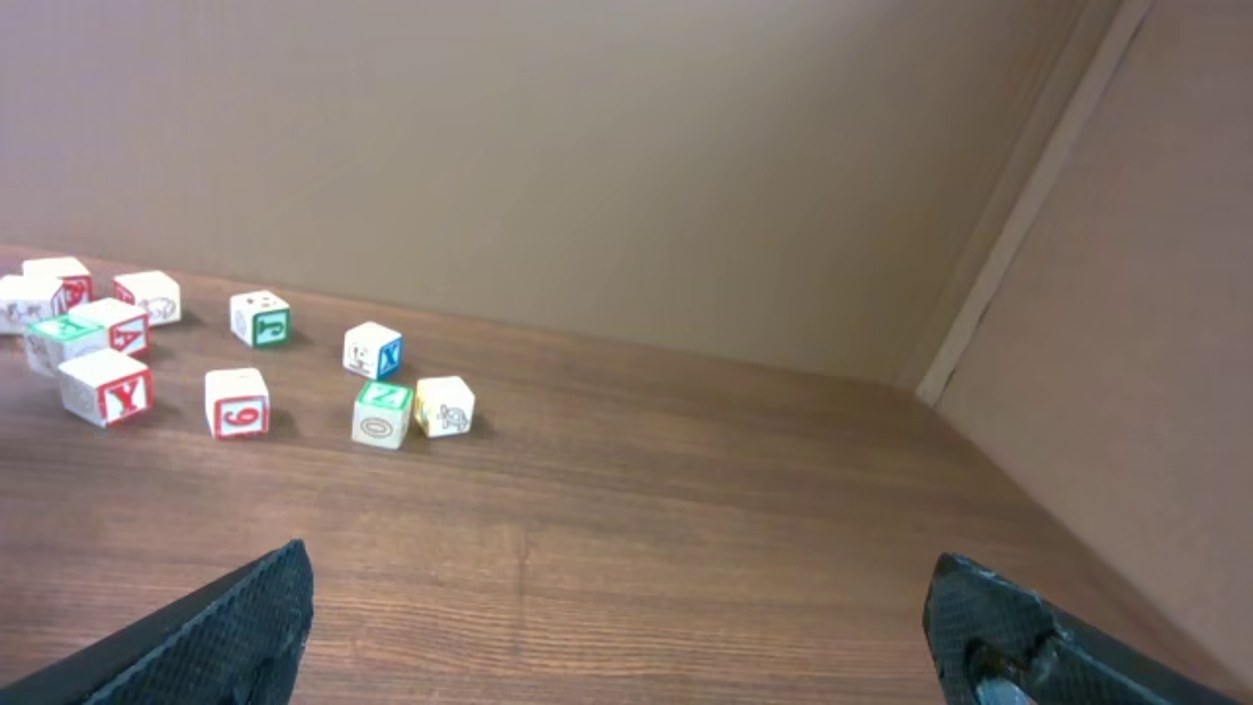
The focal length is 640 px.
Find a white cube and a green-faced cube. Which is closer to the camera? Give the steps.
White cube: pixel (106, 378), depth ≈ 35.6 cm
Green-faced cube: pixel (384, 400), depth ≈ 40.3 cm
Depths: 35.6 < 40.3
Closer: white cube
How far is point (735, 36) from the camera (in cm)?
55.3
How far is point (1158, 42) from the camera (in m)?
0.560
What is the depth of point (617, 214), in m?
0.606
